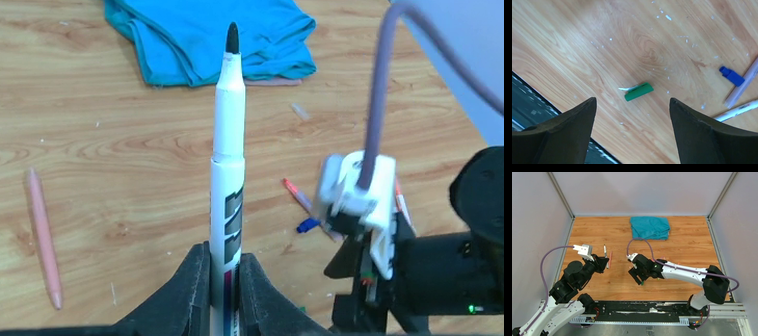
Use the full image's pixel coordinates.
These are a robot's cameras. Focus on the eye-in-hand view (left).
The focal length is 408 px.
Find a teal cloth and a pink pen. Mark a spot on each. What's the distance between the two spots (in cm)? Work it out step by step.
Teal cloth: pixel (201, 16), depth ≈ 57.1 cm
Pink pen: pixel (42, 236), depth ≈ 38.4 cm
Difference across the image ≈ 32.8 cm
Depth difference = 57.1 − 38.4 = 18.7 cm
Straight-line distance = √(difference across the image² + depth difference²) = √(32.8² + 18.7²) = 37.8 cm
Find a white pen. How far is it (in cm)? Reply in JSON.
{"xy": [229, 140], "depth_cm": 11.1}
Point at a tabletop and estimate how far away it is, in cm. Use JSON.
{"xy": [14, 119], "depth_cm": 43.6}
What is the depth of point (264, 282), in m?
0.109
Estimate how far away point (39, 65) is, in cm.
47.8
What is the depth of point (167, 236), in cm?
43.8
